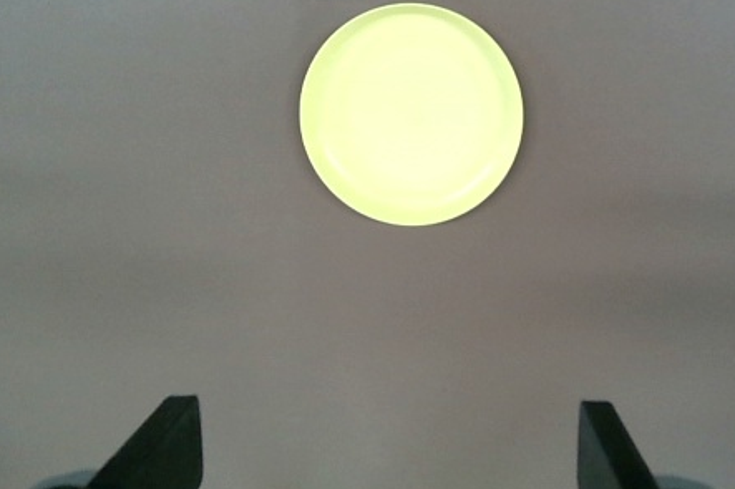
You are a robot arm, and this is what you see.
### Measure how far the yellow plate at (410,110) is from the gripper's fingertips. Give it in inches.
15.8

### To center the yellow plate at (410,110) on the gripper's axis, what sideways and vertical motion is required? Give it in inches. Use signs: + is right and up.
-0.4, 3.0

